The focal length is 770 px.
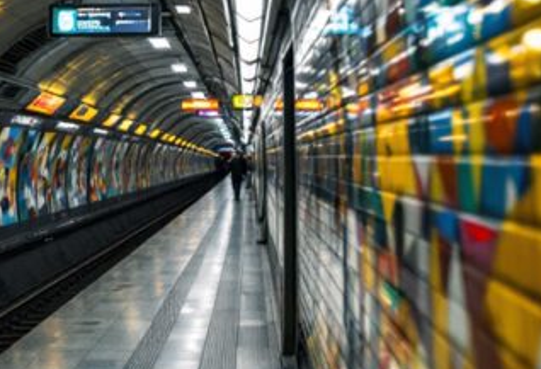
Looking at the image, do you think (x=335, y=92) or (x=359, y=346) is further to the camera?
(x=335, y=92)

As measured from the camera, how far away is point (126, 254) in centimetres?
2005

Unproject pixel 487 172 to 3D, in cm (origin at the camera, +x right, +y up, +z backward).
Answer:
(40, 2, -151)

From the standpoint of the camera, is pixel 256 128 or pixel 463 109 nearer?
pixel 463 109

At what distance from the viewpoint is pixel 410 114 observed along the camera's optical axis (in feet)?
7.09

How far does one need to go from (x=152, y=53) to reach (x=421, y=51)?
15396mm

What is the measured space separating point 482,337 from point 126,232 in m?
26.6

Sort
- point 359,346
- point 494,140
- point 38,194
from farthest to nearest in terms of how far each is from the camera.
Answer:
point 38,194, point 359,346, point 494,140

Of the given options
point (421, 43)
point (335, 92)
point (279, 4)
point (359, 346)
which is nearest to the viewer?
point (421, 43)

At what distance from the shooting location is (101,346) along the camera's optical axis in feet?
28.8

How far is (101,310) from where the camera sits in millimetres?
11084

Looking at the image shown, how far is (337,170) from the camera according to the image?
3926mm

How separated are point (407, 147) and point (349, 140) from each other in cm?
127

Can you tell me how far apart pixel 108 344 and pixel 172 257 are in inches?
332

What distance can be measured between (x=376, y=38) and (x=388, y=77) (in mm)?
281

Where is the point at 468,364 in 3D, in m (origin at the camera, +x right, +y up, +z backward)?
(0.40, -0.37, -1.63)

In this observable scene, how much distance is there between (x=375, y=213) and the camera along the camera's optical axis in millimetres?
2772

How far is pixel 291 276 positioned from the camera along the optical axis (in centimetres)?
781

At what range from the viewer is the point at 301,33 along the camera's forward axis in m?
6.22

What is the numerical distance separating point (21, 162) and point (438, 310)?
1572cm

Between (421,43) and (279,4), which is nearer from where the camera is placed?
(421,43)

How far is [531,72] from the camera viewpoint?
4.19 feet

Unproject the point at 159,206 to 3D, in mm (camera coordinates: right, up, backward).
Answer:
(-5921, -1174, -40091)
